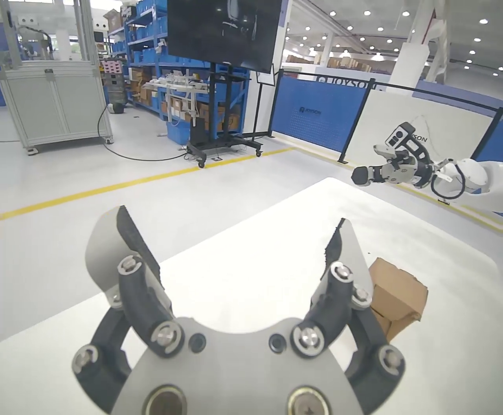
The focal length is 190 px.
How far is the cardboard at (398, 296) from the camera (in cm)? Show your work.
Real size ≈ 10.0 cm
Edges: (378, 257), (411, 322)
Size in pixels = sqrt((411 - 378)^2 + (322 - 257)^2) = 73 px
Distance from the camera = focal length * real size / size in pixels = 190 * 10.0 / 73 = 26.0 cm
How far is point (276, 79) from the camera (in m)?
3.263
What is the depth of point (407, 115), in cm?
217.8
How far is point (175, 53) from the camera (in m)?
1.556
